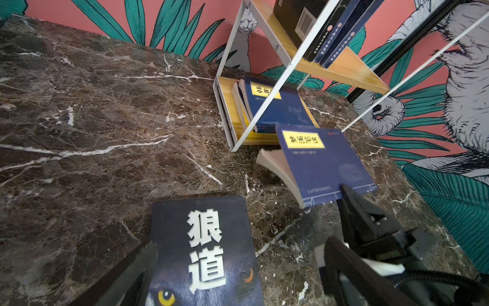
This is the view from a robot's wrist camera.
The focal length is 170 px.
[request] If the gripper moves 0.1 metres in the direction it points, is it still short of the navy book at [323, 161], or not?
[a] No
[b] Yes
[reply] [b] Yes
[request] How far should I advance the hand so its fingertips are level with the yellow label at [298, 139]?
[a] 0.207 metres
[b] 0.129 metres
[reply] [a] 0.207 metres
[request] how much left or right till im lined up with the yellow label at [298, 139]
[a] 0.104 metres right
[b] 0.104 metres left
[reply] [a] 0.104 metres right
[request] In which direction and by how much should the end effector translate sideways to align with the navy book at [323, 161]?
[a] 0.146 metres right
[b] 0.146 metres left
[reply] [a] 0.146 metres right
